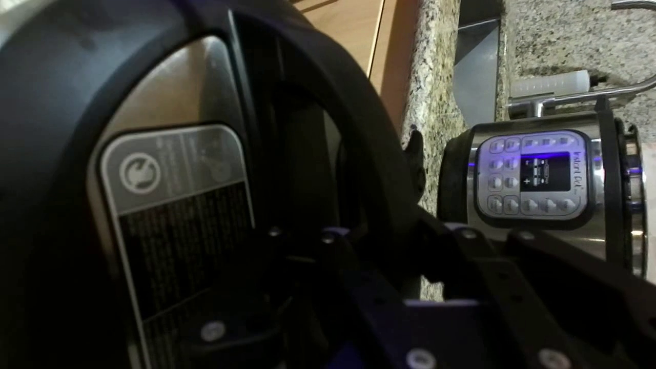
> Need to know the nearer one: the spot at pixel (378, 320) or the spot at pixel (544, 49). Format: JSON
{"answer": "spot at pixel (378, 320)"}
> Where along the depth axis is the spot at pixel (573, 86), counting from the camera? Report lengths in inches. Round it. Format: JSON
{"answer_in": 37}
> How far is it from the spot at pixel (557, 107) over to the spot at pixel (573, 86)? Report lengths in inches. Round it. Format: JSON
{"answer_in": 2}
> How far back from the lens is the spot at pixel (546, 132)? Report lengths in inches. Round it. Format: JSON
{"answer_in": 17}
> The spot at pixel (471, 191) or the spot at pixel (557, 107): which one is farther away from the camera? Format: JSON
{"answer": "spot at pixel (557, 107)"}
